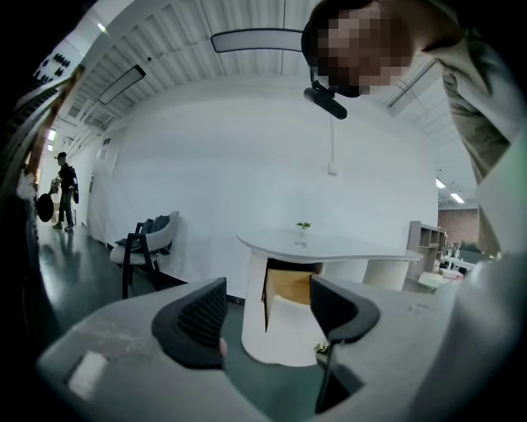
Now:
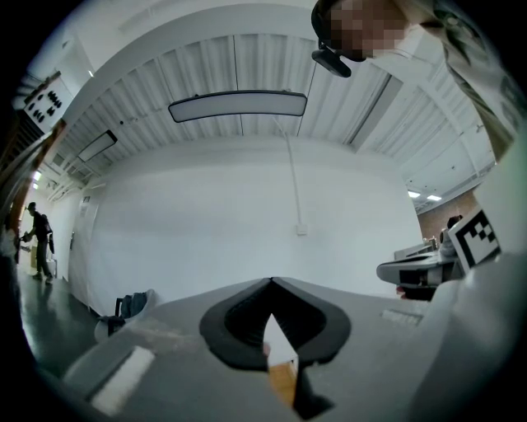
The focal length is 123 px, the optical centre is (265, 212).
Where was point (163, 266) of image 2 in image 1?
[190, 190]
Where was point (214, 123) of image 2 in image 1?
[253, 59]
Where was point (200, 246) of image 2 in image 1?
[231, 170]
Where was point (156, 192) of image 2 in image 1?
[186, 122]
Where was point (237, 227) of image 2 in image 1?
[271, 156]
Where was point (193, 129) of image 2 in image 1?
[229, 64]
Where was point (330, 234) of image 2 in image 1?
[358, 182]
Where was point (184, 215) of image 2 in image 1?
[216, 141]
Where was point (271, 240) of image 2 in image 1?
[302, 173]
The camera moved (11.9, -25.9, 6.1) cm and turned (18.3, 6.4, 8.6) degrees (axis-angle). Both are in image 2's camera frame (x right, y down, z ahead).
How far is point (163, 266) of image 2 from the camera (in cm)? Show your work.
Match in image 1: (190, 190)
Lens distortion: too large to triangulate
Depth by eye ≈ 86.5 cm
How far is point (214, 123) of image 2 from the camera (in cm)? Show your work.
Match in image 1: (253, 59)
Lens distortion: too large to triangulate
Depth by eye ≈ 121.1 cm
